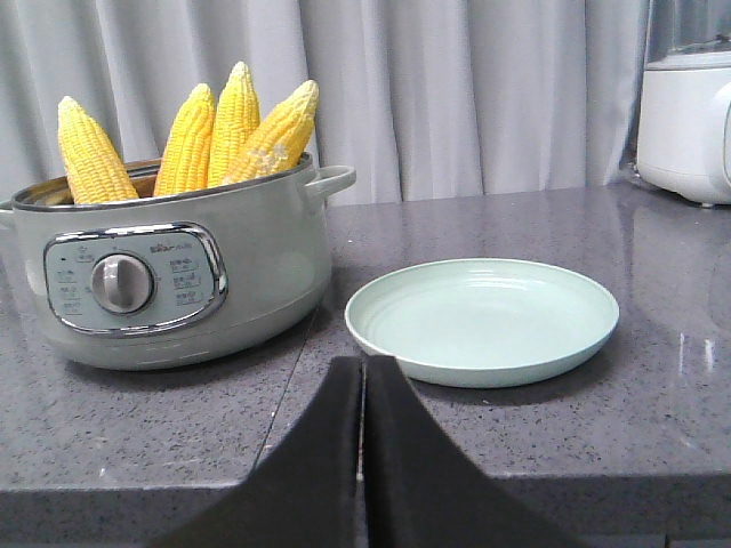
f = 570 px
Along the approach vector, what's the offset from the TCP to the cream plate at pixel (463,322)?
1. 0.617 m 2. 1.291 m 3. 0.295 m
3
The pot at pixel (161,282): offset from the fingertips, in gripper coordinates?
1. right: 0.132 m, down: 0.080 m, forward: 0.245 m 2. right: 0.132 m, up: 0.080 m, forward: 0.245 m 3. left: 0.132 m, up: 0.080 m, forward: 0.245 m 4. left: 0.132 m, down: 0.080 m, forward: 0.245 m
4
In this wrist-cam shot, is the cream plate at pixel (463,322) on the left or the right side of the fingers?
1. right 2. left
1
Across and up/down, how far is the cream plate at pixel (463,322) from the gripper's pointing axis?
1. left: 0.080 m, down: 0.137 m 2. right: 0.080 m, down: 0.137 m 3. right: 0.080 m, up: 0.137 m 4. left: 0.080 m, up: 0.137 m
2
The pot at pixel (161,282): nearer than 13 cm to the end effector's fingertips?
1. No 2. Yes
1
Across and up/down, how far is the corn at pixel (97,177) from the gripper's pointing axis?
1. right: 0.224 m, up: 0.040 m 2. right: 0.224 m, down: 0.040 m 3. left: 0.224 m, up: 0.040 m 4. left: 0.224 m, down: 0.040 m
4
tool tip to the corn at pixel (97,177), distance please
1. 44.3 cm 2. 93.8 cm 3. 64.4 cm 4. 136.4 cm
1
